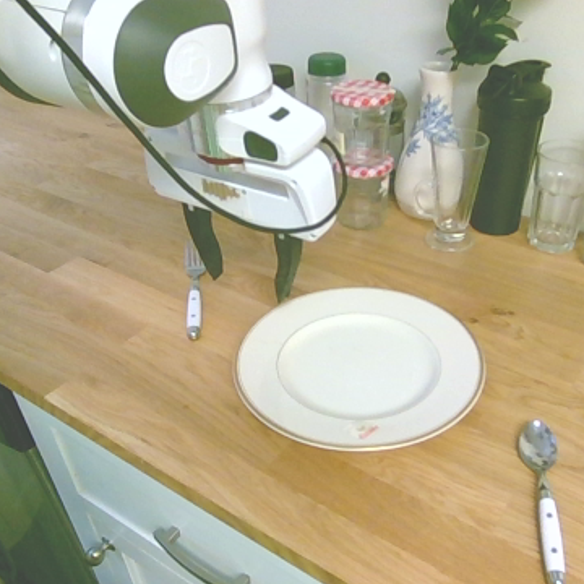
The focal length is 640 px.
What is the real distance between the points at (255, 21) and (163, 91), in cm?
11.5
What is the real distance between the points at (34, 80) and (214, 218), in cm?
23.3
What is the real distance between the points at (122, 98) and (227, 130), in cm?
11.3
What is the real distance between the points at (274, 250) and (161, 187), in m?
0.132
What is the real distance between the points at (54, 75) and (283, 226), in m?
0.219
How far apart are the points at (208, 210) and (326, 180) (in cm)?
15.0
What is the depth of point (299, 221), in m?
0.570
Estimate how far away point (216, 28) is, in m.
0.431
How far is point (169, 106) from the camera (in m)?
0.429
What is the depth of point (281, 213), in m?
0.575
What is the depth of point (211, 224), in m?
0.657
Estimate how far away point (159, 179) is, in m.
0.629
